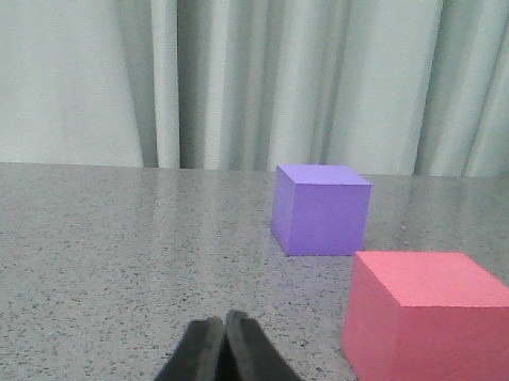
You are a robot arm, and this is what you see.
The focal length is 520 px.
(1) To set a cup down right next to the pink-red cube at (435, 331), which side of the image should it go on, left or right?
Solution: right
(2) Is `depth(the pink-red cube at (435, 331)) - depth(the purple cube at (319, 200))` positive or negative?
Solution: negative
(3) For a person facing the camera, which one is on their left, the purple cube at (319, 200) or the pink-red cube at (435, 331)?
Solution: the pink-red cube
